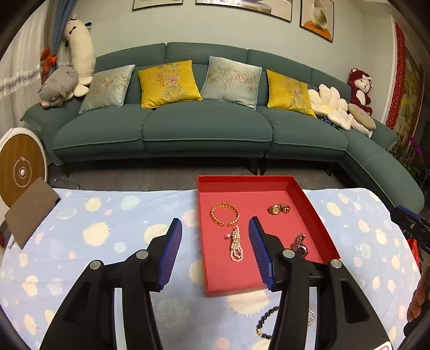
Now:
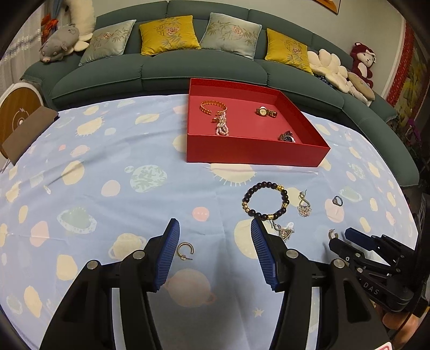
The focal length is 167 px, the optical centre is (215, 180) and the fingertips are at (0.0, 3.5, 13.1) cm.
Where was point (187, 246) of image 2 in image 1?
out of view
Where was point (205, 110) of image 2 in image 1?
[217, 221]
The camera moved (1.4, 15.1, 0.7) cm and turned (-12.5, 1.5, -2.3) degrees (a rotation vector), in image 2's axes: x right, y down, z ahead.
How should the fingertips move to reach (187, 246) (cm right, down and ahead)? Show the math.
Match in image 1: out of view, so can't triangulate
Depth by eye ≈ 16.2 cm
Right of the camera ≈ -2.9 cm
Down from the camera ≈ 6.7 cm
Offset = (right, down, depth) − fingertips = (-2.9, 6.7, 16.2) − (0.0, 3.5, 13.1) = (-2.9, 3.2, 3.1) cm
Is that point where the fingertips would close? no
